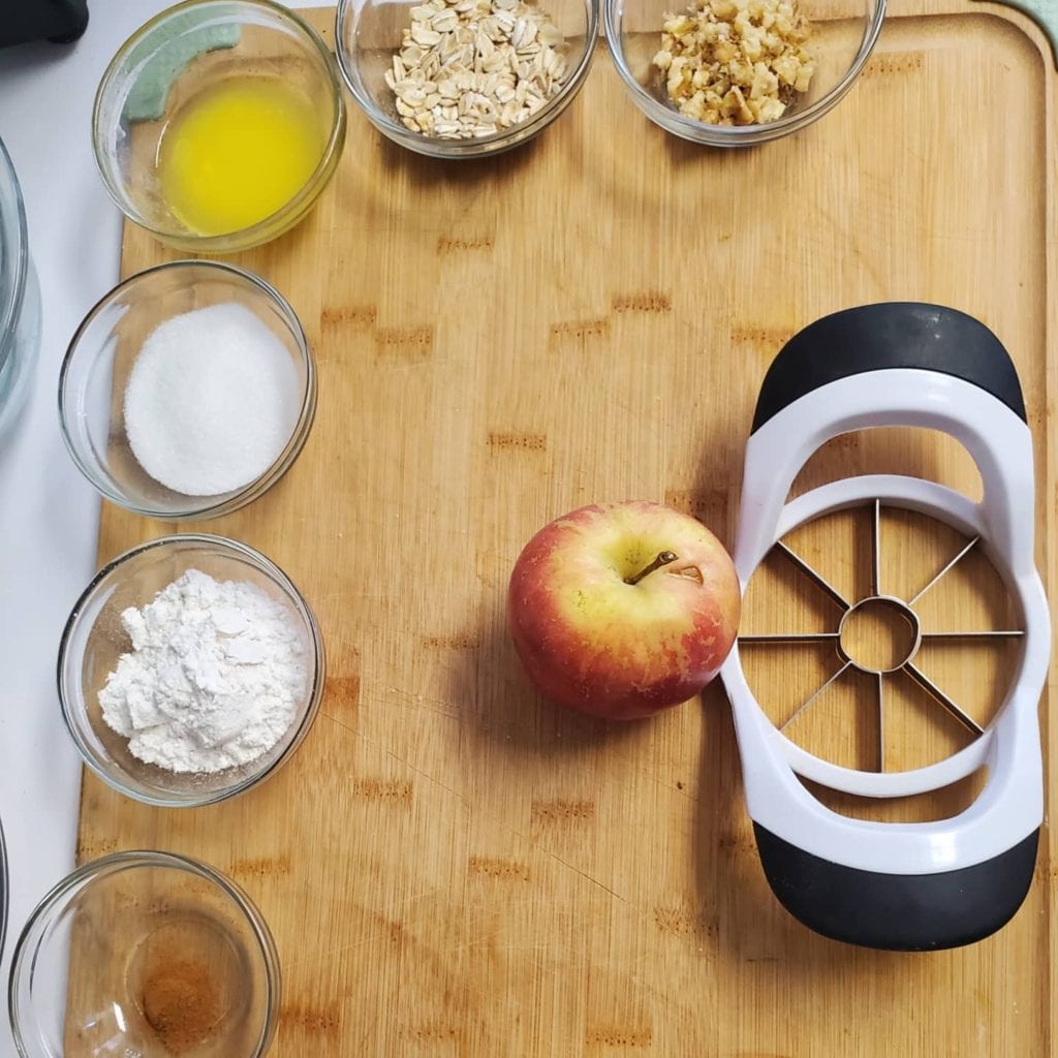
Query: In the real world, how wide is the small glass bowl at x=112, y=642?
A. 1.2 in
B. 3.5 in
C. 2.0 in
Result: B.
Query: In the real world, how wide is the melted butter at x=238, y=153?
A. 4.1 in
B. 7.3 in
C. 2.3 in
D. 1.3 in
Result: C.
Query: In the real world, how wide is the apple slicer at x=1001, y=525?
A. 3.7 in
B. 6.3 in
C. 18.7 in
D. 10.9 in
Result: A.
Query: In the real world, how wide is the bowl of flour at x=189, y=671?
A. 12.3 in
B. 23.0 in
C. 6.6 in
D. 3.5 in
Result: D.
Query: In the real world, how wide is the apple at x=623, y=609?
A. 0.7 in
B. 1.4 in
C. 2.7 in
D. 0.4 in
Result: C.
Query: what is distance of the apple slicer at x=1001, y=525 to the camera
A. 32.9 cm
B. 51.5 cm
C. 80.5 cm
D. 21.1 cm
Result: B.
